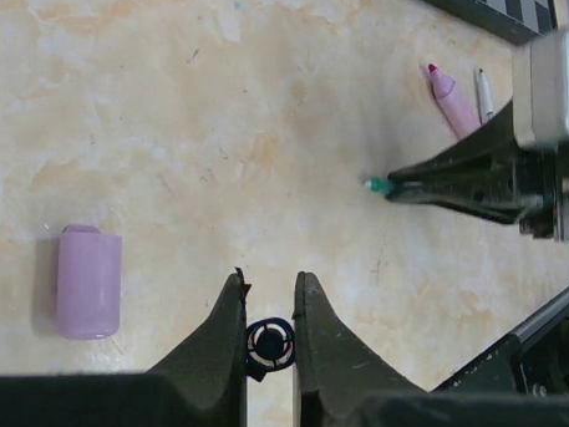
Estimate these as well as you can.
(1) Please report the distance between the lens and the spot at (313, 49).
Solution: 13.1 in from the camera.
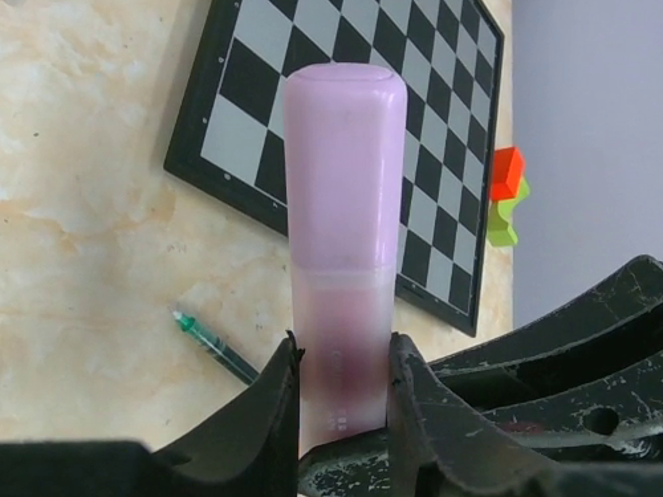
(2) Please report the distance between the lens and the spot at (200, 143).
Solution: 11.2 in from the camera.
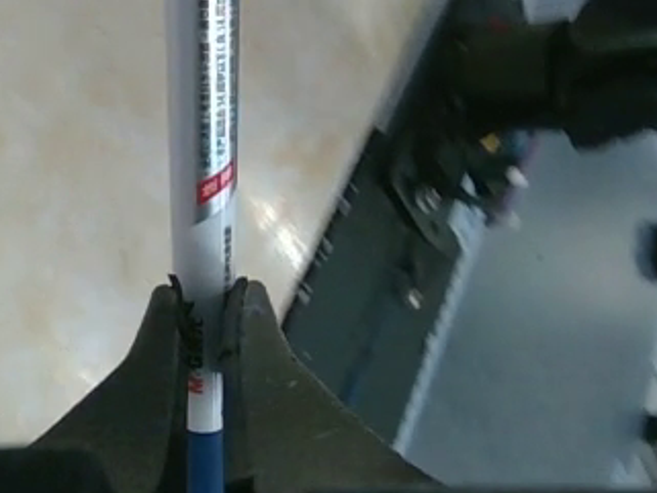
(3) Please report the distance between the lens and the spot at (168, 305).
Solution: 5.0 in from the camera.
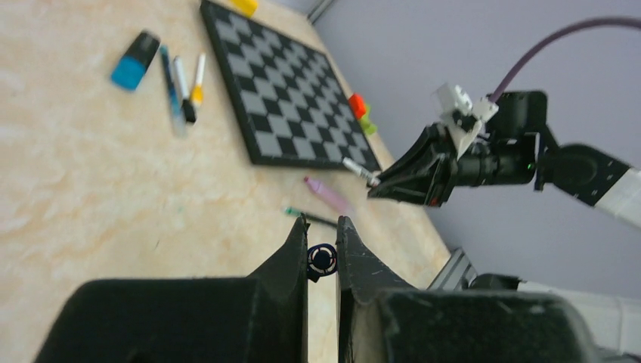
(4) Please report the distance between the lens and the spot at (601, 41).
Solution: 23.1 in from the camera.
